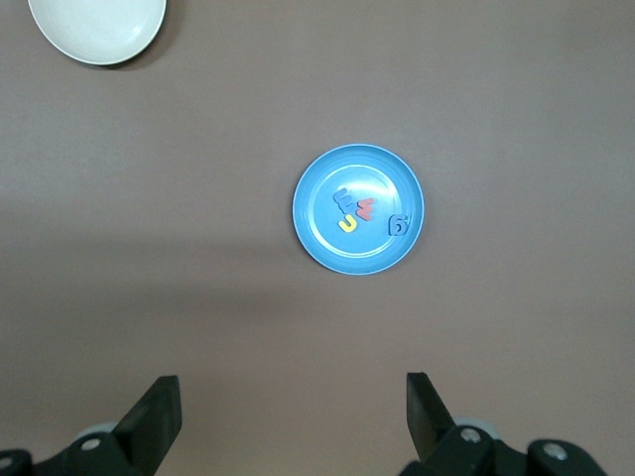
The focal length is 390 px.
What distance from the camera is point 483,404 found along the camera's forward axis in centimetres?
63.2

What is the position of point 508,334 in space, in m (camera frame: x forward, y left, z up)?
(0.619, -0.307, -0.155)

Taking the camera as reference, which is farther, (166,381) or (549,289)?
(549,289)

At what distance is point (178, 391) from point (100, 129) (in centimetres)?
56.7

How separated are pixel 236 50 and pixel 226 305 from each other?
0.395 meters

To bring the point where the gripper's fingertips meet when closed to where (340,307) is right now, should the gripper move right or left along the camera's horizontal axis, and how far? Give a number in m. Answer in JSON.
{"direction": "right", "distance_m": 0.045}

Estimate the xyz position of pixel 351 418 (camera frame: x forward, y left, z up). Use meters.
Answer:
(0.636, -0.054, -0.299)

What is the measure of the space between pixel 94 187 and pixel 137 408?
0.574 meters

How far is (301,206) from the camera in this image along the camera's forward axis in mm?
584

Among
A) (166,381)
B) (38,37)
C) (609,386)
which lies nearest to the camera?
(166,381)

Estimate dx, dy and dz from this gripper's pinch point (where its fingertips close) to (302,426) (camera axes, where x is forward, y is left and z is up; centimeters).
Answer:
(47.5, 1.8, -25.4)

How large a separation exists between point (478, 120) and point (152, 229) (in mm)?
533

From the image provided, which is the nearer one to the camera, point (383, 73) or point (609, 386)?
point (383, 73)

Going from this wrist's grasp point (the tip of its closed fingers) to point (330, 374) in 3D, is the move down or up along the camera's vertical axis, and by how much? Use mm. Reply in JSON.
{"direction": "down", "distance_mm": 161}

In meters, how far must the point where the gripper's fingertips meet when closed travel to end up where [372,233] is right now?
0.448

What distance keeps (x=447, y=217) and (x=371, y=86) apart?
0.232m

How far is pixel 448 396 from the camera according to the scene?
63.1cm

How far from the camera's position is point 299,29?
57.0cm

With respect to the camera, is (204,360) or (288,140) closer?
(288,140)

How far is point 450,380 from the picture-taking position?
24.72 inches

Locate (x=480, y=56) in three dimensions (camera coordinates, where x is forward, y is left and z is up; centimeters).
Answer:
(57.3, -24.2, 27.6)

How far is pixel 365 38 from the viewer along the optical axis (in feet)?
1.871

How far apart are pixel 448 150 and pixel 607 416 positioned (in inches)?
20.40

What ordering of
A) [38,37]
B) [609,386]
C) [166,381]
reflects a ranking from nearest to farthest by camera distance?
[166,381], [38,37], [609,386]

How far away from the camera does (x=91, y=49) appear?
566mm

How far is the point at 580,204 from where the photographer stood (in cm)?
59.6

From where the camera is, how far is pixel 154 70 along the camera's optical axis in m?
0.577
